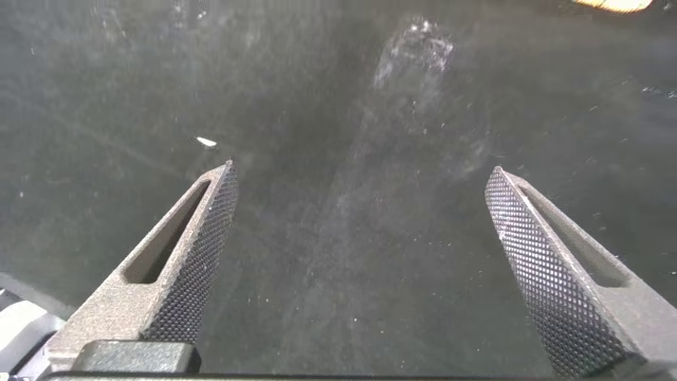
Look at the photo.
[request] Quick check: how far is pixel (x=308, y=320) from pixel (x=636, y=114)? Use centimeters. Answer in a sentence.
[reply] A straight line from pixel (x=308, y=320) to pixel (x=636, y=114) would be 33.4 centimeters long.
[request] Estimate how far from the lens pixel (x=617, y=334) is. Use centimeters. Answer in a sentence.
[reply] From the look of it, pixel (x=617, y=334) is 7.1 centimeters from the camera.
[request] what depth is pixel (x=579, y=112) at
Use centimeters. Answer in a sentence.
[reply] From the viewpoint of this photo, pixel (x=579, y=112) is 30.3 centimeters away.
